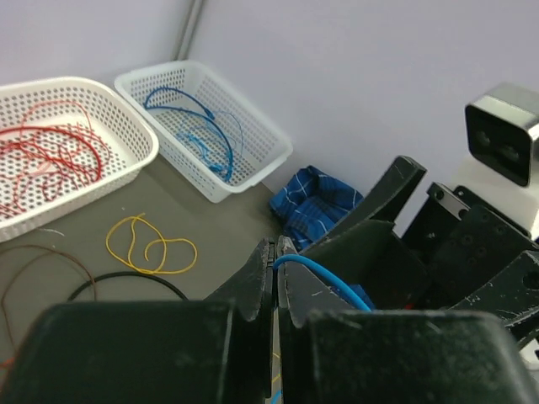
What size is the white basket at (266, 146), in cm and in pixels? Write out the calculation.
Actual span ≈ 35.7 cm
Edges: (143, 69), (261, 180)
Span in pixels = sqrt((261 - 143)^2 + (180 - 69)^2) = 162 px
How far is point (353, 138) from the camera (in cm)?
71.1
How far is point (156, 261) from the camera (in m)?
0.583
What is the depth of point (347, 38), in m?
0.624
